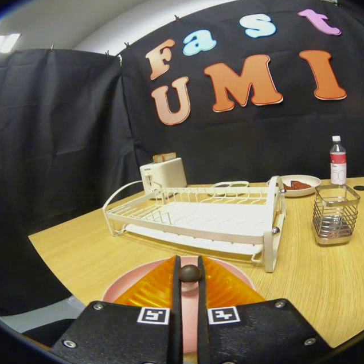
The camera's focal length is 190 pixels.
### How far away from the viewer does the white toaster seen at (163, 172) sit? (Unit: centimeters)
72.4 cm.

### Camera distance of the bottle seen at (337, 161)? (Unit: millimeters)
442 mm.

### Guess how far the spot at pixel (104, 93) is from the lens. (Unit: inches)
43.3 in.

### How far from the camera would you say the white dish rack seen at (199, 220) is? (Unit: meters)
0.458 m.

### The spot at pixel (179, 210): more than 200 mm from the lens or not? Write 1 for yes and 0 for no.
1

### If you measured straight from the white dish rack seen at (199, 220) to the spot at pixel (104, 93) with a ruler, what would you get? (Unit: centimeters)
119.5 cm.

